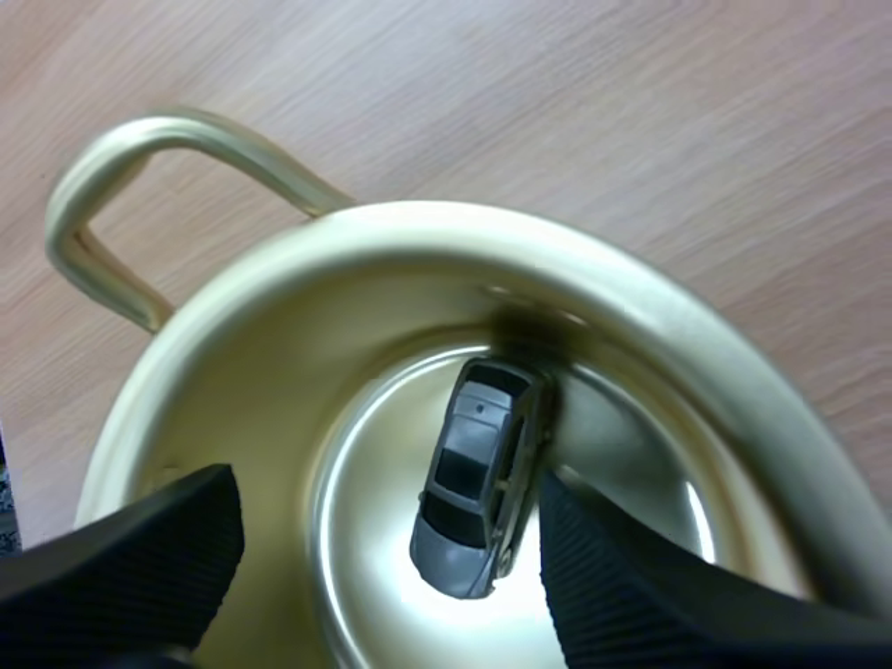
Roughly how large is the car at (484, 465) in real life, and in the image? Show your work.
True size ≈ 6.5 cm
Edge pixels: (447, 593), (515, 361)
Size in the image = sqrt((515 - 447)^2 + (593 - 361)^2) = 242 px
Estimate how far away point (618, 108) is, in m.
0.15
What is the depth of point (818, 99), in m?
0.14
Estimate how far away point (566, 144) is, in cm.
16.1
